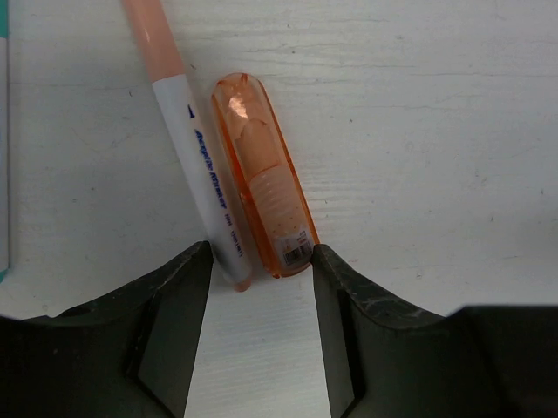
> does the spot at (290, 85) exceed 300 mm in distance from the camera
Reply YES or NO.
NO
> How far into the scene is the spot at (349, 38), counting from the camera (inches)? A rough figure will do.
5 in
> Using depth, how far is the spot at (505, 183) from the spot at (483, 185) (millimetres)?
13 mm
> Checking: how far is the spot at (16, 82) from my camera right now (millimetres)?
119 mm
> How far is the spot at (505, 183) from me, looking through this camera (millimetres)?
172 mm
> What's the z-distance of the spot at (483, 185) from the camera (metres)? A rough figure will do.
0.17 m
